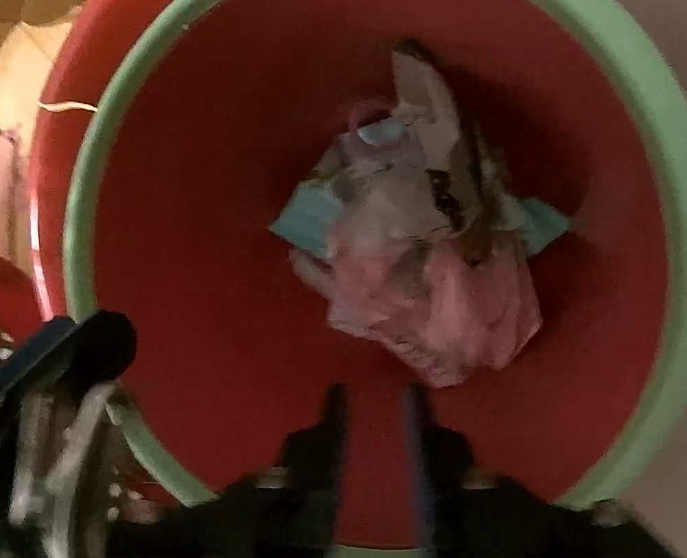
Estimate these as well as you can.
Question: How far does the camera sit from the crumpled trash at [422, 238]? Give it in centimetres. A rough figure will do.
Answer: 26 centimetres

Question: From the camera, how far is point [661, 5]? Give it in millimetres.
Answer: 145 millimetres

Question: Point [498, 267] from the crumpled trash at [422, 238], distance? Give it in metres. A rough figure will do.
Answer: 0.05 metres

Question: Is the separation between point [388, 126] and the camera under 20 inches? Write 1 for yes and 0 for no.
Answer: 1

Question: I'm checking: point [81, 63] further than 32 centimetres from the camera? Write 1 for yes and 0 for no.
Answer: 0

